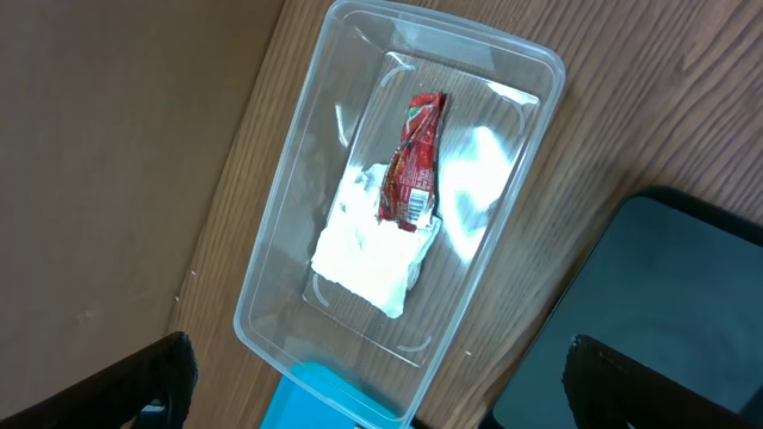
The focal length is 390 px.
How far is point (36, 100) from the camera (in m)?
0.281
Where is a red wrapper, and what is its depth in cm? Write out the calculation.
Location: (407, 204)
Opposite edges: (403, 228), (424, 94)
Size in pixels = √((424 - 403)² + (228 - 94)²) = 136 px
True size ≈ 12.9 cm
Depth = focal length · true size / size in pixels = 390 · 12.9 / 136 = 37.0 cm
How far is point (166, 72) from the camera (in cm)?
35.8
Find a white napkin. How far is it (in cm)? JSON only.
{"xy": [370, 254], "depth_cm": 38.9}
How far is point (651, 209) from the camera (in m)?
0.313
